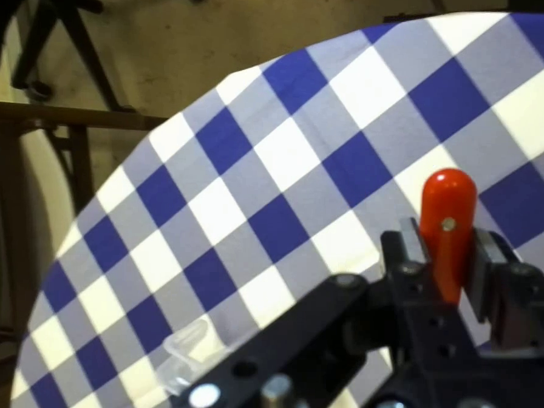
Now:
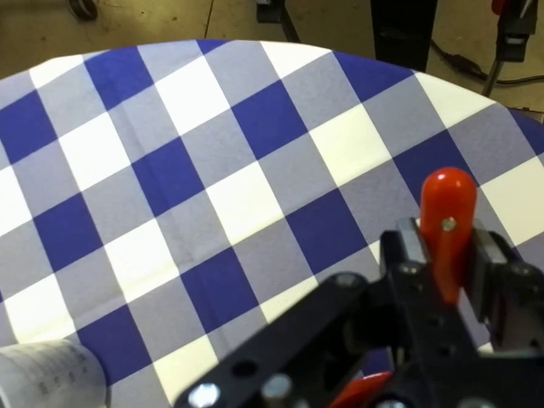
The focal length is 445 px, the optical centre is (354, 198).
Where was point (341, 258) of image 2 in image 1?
[543, 232]
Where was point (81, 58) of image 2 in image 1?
[258, 70]
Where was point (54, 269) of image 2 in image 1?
[273, 261]
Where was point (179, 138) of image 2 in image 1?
[361, 132]
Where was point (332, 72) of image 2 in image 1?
[511, 38]
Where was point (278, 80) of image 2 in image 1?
[453, 57]
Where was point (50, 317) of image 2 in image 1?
[278, 301]
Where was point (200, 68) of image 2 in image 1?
[371, 59]
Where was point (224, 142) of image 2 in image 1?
[405, 129]
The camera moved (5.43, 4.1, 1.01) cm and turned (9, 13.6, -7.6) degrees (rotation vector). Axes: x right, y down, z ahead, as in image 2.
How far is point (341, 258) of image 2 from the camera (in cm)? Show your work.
Same point in image 1: (543, 232)
Lens distortion: small
With the camera's turn undone = (543, 232) rotated by (-9, -13.6, 7.6) degrees = (421, 316)
Disparity in x = 421 - 341 = 80 px
Pixels from centre = 421 - 354 = 67 px
Depth = (focal length * move right - pixels from centre * move ahead) / disparity = (445 * 5.43 - 67 * 1.01) / 80 = (2416.35 - 67.67) / 80 = 2348.68 / 80 = 29.4 cm
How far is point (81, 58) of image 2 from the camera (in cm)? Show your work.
Same point in image 1: (258, 70)
Lens distortion: small
With the camera's turn undone = (258, 70) rotated by (-9, -13.6, 7.6) degrees = (160, 117)
Disparity in x = 160 - 81 = 79 px
Pixels from centre = 160 - 354 = -194 px
Depth = (focal length * move right - pixels from centre * move ahead) / disparity = (445 * 5.43 - (-194) * 1.01) / 79 = (2416.35 - (-195.94)) / 79 = 2612.29 / 79 = 33.1 cm
